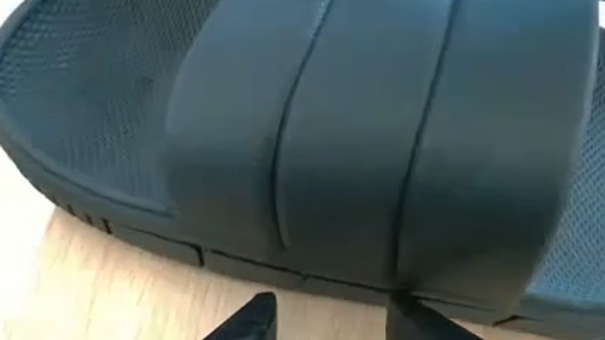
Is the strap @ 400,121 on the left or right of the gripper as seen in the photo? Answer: right
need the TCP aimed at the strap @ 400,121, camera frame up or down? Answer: up
